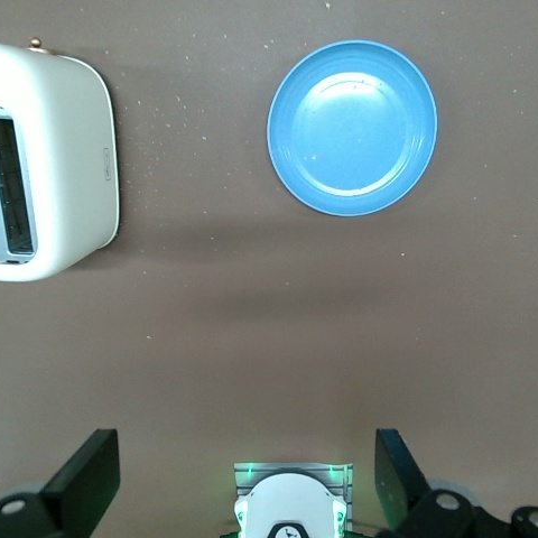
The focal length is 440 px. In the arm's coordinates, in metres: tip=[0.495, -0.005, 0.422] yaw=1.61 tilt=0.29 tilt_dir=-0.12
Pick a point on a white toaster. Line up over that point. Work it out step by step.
White toaster: at (15, 139)
Spot straight below the gripper: (283, 200)
Error right in the picture ≈ -0.260 m
Error up in the picture ≈ 0.090 m
Picture right, in the arm's axes = (cos(yaw), sin(yaw)) = (cos(1.61), sin(1.61)) = (-0.039, 0.999)
Picture up, in the arm's axes = (-sin(yaw), cos(yaw)) = (-0.999, -0.039)
Move = error right * picture right + error up * picture up = -0.260 * (-0.039, 0.999) + 0.090 * (-0.999, -0.039) = (-0.080, -0.263) m
New position = tip + move = (0.495, -0.005) + (-0.080, -0.263) = (0.415, -0.268) m
Length of the move = sqrt((-0.080)^2 + (-0.263)^2) = 0.275 m
Lined up to begin with (within 0.02 m)? 0.275 >= 0.02, so no
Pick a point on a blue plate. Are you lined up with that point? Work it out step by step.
Blue plate: at (353, 111)
Spot straight below the gripper: (283, 200)
Error right in the picture ≈ 0.084 m
Error up in the picture ≈ 0.108 m
Picture right, in the arm's axes = (cos(yaw), sin(yaw)) = (cos(1.61), sin(1.61)) = (-0.039, 0.999)
Picture up, in the arm's axes = (-sin(yaw), cos(yaw)) = (-0.999, -0.039)
Move = error right * picture right + error up * picture up = 0.084 * (-0.039, 0.999) + 0.108 * (-0.999, -0.039) = (-0.111, 0.080) m
New position = tip + move = (0.495, -0.005) + (-0.111, 0.080) = (0.384, 0.075) m
Length of the move = sqrt((-0.111)^2 + 0.080^2) = 0.137 m
Lined up (within 0.02 m)? 0.137 >= 0.02, so no
